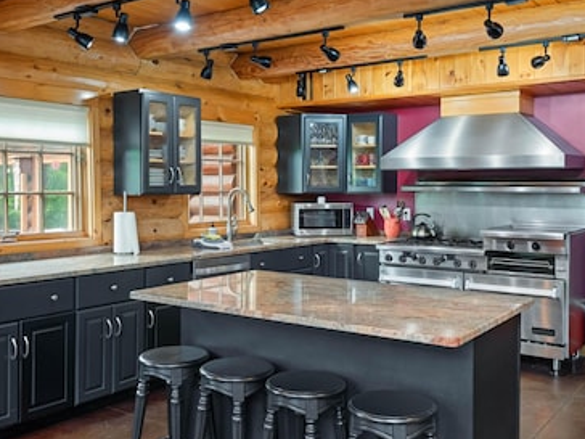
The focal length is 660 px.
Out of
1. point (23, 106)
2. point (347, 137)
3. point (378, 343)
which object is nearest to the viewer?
point (378, 343)

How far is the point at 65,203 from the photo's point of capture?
197 inches

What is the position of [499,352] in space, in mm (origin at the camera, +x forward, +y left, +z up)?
(2836, -889, -572)

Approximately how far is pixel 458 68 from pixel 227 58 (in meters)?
2.18

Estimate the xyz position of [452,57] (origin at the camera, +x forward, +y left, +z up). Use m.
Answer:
(5.69, -1.40, 1.42)

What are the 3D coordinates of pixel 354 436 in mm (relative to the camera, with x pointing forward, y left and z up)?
(2491, -233, -812)

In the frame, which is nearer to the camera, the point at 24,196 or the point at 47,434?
the point at 47,434

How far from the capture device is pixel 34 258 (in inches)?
182

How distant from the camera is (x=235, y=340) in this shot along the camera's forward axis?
3.33 meters

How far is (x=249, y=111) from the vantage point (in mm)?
6621

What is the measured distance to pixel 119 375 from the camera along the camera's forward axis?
14.3 feet

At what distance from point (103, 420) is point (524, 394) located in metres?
2.82

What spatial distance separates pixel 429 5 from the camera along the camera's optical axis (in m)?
3.87

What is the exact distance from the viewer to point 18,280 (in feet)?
12.4

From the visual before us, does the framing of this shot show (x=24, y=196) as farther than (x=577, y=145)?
No

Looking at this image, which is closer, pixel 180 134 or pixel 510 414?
pixel 510 414

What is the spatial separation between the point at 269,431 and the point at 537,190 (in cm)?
389

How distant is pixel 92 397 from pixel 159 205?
1.86 m

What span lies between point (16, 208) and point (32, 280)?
1.04 m

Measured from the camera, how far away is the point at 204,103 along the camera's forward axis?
6092 mm

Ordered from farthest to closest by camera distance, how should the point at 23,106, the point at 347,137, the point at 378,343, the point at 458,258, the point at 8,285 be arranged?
the point at 347,137 → the point at 458,258 → the point at 23,106 → the point at 8,285 → the point at 378,343

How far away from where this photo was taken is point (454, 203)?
641 centimetres

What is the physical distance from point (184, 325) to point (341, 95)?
3.60 m
